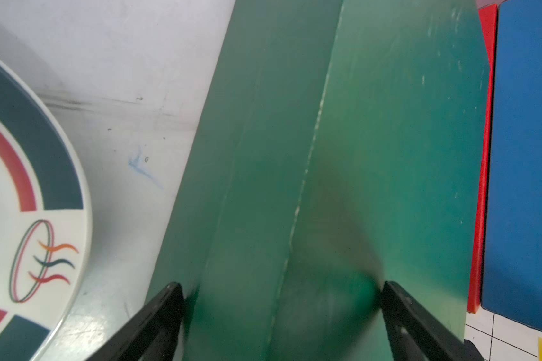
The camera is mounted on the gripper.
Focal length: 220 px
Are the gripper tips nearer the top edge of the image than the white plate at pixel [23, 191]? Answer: No.
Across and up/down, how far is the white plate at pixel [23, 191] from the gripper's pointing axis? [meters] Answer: 0.110 meters left, 0.037 meters up.
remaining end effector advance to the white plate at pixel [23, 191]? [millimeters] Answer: About 18 millimeters.
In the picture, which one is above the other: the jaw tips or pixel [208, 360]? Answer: The jaw tips.
